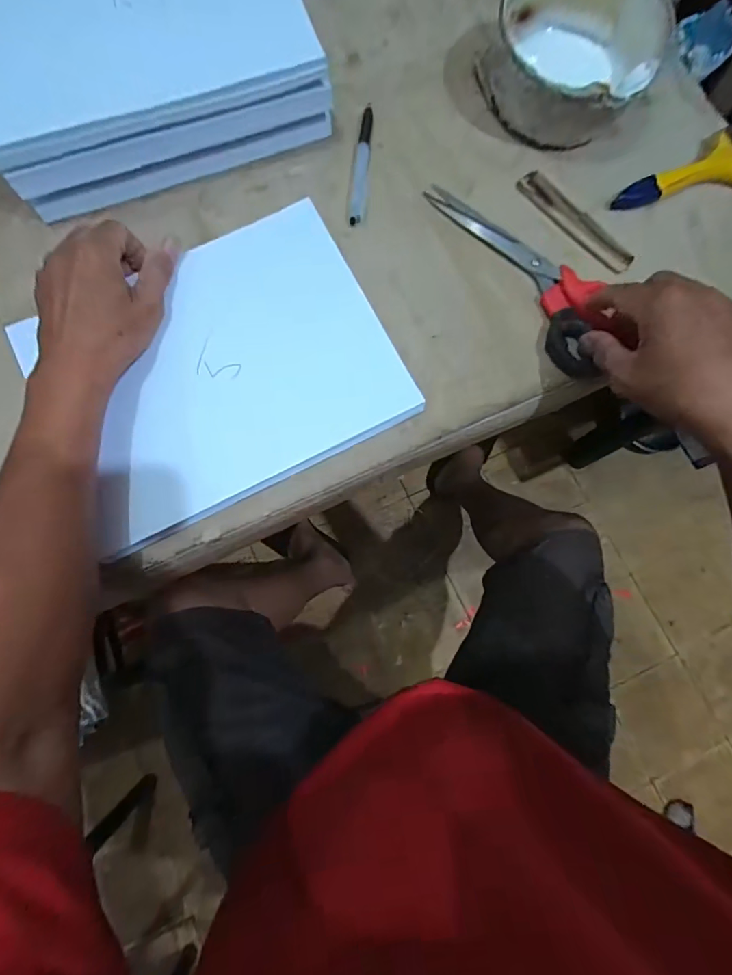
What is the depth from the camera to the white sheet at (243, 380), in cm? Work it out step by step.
Edge pixels: (102, 550), (423, 393)
True size across the line of sight ≈ 29.3 cm
Size in the image = √((423 - 102)² + (550 - 393)²) = 357 px
Focal length ≈ 450 px
Depth = focal length · true size / size in the image = 450 · 29.3 / 357 = 36.9 cm
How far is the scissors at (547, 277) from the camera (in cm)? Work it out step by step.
Edge pixels: (437, 186), (586, 380)
True size across the line of sight ≈ 21.3 cm
Size in the image = √((586 - 437)² + (380 - 186)²) = 245 px
Depth = focal length · true size / size in the image = 450 · 21.3 / 245 = 39.1 cm
